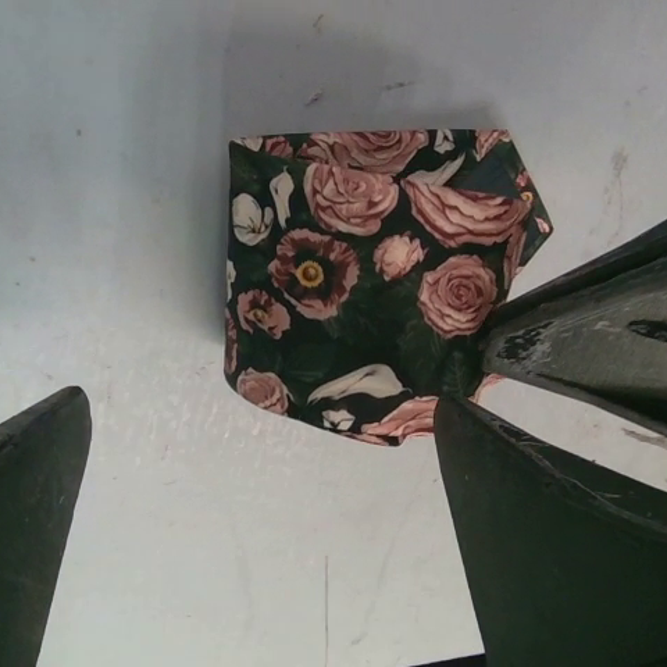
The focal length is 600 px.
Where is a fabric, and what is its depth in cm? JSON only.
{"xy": [391, 221], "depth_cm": 14.5}
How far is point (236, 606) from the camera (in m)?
0.245
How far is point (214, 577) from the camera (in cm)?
23.5
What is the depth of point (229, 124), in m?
0.179
